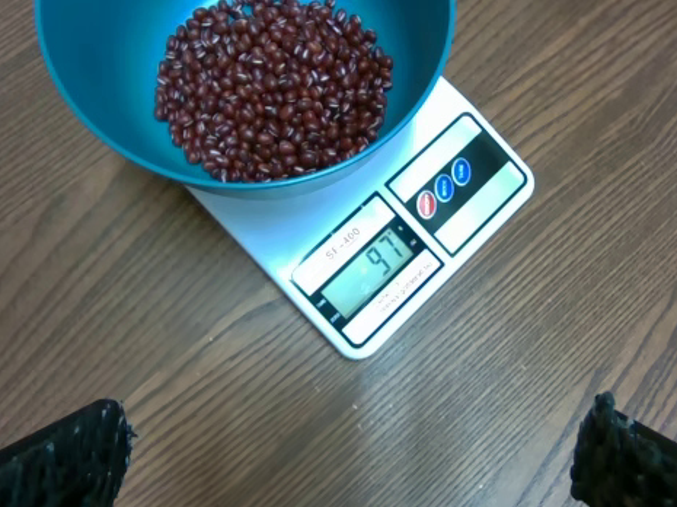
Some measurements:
axial distance tip to the bowl near x=98, y=114 (cm): 12
the scale near x=475, y=188 approach depth from the jaw tips (cm): 19
finger alignment to the bowl near x=98, y=114 (cm): left: 10; up: 4
the scale near x=475, y=188 left-right relation to gripper: right
